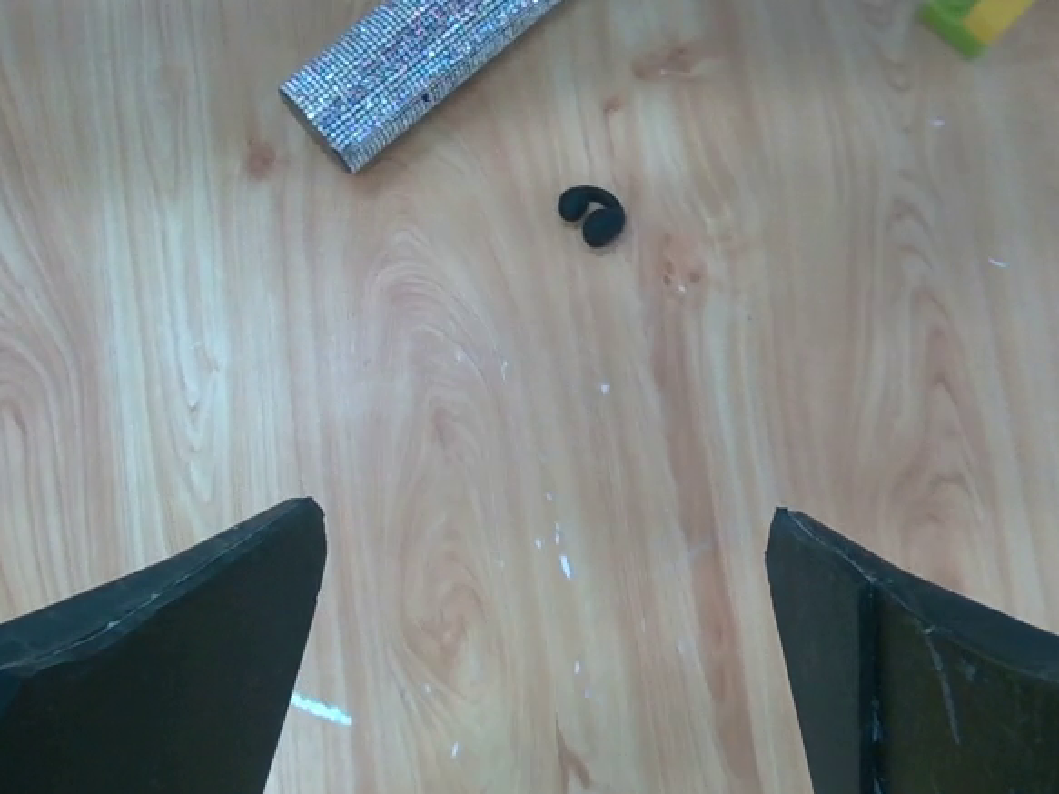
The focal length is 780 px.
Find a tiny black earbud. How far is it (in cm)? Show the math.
Position in the image: (605, 222)
Opposite edges: (571, 188), (617, 238)
Span in the image = √((617 − 571)² + (238 − 188)²) = 68 px
Physical span ≈ 2.6 cm
Distance = focal length × physical span / span in the image = 780 × 2.6 / 68 = 29.8 cm
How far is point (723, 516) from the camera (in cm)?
30.5
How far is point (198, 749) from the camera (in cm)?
10.1
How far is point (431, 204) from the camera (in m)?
0.31
